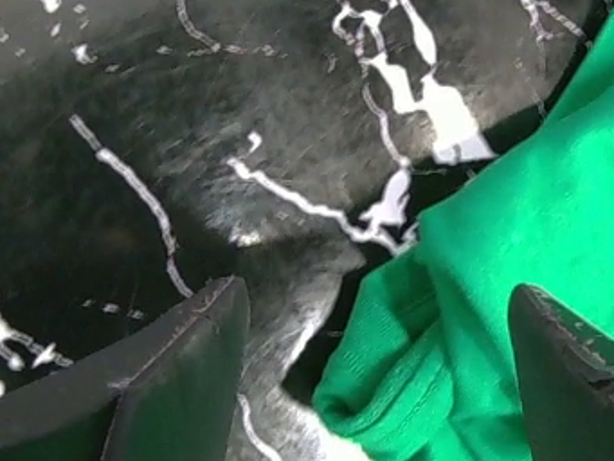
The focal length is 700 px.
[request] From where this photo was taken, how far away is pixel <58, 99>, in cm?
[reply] 17.3 cm
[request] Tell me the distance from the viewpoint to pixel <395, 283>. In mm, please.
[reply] 190 mm
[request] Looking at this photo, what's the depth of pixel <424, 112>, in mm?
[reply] 204 mm
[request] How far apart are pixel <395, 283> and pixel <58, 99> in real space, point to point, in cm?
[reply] 9.6 cm
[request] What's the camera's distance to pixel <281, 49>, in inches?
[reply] 7.5 in
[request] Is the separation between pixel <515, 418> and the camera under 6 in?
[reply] no
